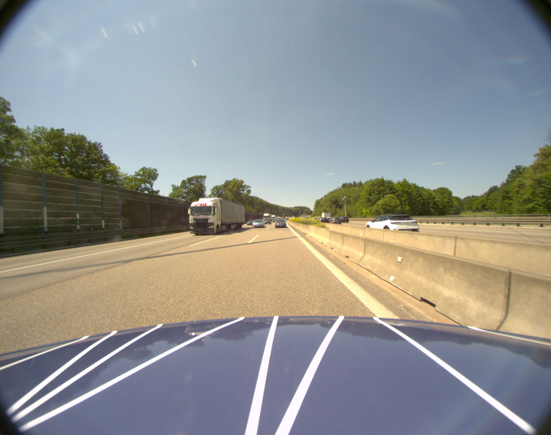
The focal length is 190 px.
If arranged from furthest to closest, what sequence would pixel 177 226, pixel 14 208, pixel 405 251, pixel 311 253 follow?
pixel 177 226 → pixel 14 208 → pixel 311 253 → pixel 405 251

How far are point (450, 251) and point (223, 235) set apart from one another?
17.6 meters

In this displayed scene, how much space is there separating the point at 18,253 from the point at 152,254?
26.7 ft

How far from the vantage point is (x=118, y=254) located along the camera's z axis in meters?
10.1

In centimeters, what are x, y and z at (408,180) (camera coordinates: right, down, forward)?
(5336, -1573, 7802)

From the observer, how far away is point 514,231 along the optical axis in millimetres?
14930

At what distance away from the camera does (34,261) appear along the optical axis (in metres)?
8.69

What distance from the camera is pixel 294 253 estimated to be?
898 centimetres

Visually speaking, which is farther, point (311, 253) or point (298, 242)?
point (298, 242)

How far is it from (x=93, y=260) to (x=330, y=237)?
10968mm

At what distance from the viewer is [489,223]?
62.7 ft

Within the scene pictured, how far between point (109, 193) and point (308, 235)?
59.7 feet

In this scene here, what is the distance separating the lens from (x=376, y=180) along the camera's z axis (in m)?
55.9

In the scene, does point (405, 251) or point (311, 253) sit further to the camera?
point (311, 253)

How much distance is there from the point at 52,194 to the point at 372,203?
58.5 m

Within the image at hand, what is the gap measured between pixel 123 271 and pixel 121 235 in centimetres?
1314

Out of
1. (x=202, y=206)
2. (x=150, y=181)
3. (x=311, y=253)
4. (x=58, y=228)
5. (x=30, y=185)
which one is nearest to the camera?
(x=311, y=253)

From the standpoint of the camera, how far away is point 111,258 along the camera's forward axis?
910 centimetres

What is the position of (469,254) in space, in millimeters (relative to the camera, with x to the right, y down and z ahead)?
(4654, 829, 4660)

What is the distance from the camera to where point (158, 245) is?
1330 centimetres

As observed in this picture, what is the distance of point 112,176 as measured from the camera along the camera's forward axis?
37943mm

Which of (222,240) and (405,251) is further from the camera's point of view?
(222,240)

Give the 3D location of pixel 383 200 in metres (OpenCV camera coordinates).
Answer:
(25.17, -4.45, 45.70)
